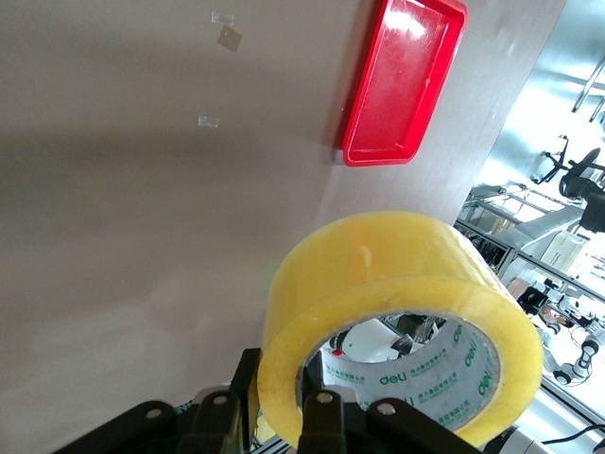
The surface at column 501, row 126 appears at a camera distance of 1.251 m.
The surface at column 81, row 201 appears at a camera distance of 0.466 m.
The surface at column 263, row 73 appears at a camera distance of 0.546 m.
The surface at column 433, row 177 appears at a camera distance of 1.100 m.
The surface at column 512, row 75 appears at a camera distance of 1.110 m.
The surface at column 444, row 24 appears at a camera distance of 0.769 m.
